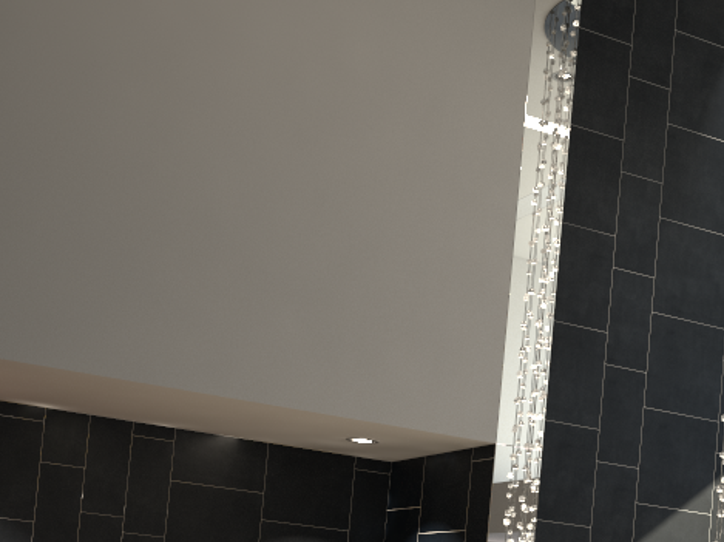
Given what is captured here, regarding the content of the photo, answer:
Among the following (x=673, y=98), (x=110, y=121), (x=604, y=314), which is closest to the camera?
(x=110, y=121)

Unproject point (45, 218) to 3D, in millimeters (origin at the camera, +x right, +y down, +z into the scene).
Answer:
(-1460, -221, 6431)

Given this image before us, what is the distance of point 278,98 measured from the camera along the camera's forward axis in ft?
23.2

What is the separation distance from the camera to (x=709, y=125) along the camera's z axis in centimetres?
824

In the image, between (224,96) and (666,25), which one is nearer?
(224,96)

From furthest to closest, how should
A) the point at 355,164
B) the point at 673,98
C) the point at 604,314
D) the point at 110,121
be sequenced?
the point at 673,98 → the point at 604,314 → the point at 355,164 → the point at 110,121

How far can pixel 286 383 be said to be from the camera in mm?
6759

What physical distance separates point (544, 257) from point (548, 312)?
0.31 m

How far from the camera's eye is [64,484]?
747 centimetres

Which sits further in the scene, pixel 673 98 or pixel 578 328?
pixel 673 98

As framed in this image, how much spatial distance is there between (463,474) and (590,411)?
0.80 metres

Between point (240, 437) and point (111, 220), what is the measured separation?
6.21 ft

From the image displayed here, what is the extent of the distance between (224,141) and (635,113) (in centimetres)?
253

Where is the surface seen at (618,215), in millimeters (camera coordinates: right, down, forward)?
(1468, -304, 7838)

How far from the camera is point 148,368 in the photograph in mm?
6478

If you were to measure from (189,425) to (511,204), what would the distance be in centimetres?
219

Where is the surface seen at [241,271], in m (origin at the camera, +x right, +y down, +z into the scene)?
(-0.59, 0.01, 6.79)

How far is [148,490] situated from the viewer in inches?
301

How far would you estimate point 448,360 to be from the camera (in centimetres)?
718

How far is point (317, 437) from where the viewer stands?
7644 millimetres

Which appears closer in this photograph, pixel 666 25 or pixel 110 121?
pixel 110 121

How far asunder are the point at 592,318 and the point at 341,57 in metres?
1.96

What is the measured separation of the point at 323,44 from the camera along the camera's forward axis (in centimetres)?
724
